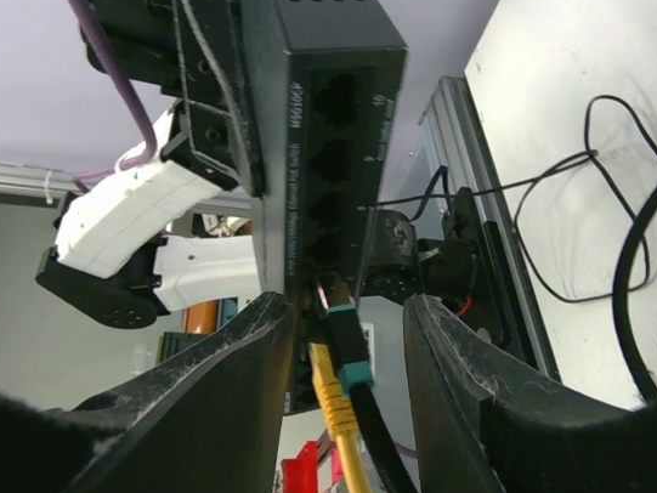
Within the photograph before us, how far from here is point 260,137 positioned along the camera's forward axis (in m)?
0.177

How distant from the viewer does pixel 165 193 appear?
1.358 feet

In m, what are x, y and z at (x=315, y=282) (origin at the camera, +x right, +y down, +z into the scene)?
(-0.004, 0.010, 0.153)

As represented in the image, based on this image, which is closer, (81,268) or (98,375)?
(81,268)

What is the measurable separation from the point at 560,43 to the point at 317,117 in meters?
0.437

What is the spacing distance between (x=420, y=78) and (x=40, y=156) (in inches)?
22.07

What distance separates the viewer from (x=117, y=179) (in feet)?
1.408

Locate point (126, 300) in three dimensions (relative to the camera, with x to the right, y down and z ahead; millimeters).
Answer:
(-192, 51, 516)

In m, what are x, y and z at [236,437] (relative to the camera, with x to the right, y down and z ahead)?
(-0.014, 0.030, 0.084)

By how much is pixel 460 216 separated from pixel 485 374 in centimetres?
53.3

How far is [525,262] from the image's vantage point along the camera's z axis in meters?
0.492

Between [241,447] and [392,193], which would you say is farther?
[392,193]

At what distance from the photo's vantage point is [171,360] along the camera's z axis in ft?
0.313

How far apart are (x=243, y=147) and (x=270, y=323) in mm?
88

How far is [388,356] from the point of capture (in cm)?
83.1

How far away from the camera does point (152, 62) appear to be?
0.313m

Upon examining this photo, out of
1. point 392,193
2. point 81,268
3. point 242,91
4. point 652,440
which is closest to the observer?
point 652,440

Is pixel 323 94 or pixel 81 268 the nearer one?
pixel 323 94

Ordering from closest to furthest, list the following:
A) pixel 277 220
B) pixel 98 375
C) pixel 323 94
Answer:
pixel 323 94 < pixel 277 220 < pixel 98 375

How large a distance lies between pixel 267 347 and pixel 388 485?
0.044 meters

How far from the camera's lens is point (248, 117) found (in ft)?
0.614

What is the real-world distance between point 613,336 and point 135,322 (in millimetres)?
437

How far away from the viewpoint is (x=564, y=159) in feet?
1.447
